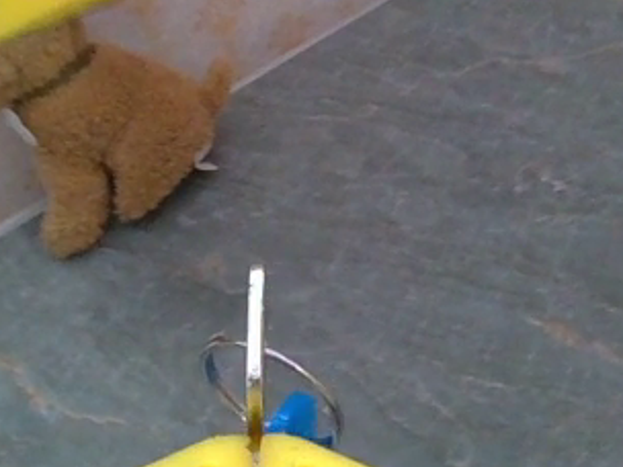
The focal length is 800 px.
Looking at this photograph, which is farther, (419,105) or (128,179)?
(419,105)

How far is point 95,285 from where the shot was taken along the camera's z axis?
588 millimetres

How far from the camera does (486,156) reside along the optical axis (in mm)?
596

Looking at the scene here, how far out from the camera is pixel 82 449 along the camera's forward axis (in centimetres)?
49.1

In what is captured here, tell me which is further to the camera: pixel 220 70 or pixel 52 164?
pixel 220 70

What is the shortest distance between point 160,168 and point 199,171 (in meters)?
0.05

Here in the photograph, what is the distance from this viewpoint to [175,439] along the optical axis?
18.94 inches

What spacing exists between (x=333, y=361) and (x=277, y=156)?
0.21 meters

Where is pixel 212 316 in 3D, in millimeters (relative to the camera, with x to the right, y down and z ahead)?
(-68, 56, 545)

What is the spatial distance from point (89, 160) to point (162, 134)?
0.06 m

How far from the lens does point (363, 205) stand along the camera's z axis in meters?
0.59

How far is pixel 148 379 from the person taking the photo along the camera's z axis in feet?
1.70

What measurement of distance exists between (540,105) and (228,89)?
0.24 meters

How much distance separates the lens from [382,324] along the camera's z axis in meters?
0.51

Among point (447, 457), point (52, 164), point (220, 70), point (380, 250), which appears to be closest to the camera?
point (447, 457)

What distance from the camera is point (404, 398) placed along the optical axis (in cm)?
46.9

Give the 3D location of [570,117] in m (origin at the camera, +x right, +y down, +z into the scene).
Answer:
(0.193, -0.087, 0.607)
